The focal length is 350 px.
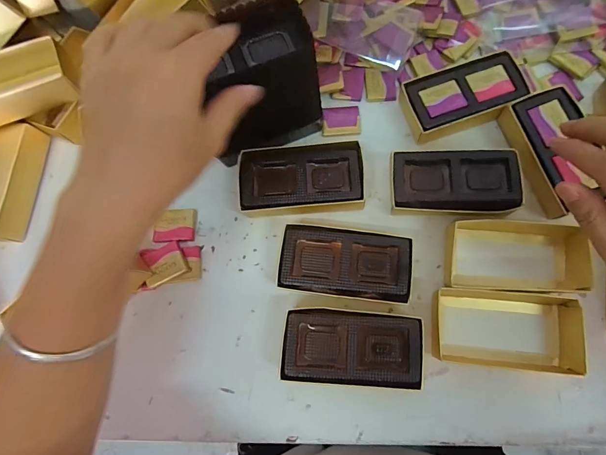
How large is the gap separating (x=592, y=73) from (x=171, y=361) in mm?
514

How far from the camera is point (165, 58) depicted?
0.190 m

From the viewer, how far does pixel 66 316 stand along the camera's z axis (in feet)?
0.689

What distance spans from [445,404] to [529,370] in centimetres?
7.9

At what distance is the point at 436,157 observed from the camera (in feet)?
1.021

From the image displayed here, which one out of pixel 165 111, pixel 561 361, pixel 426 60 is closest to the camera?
pixel 165 111

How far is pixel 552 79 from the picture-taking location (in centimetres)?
34.3

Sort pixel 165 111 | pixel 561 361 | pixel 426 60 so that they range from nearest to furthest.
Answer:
pixel 165 111
pixel 561 361
pixel 426 60

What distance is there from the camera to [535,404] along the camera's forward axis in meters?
0.280

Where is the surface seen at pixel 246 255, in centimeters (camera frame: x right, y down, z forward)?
(-5.3, 2.7, 34.5)

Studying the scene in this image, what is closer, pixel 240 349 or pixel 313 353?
pixel 313 353

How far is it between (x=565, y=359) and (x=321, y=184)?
0.258 meters

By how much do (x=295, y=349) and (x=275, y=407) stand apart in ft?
0.201

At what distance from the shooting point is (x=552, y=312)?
0.291 meters

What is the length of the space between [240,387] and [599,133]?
0.329m

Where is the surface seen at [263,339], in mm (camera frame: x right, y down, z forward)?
(-35, 103, 325)

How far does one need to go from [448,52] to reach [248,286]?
0.319 metres

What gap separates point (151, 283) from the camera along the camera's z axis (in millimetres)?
340

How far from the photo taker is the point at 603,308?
11.32 inches

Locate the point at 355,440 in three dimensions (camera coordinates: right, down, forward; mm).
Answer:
(45, 180, 292)

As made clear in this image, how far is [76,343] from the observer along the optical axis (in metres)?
0.220

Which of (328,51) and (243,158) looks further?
(328,51)

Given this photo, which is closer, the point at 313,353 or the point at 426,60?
the point at 313,353
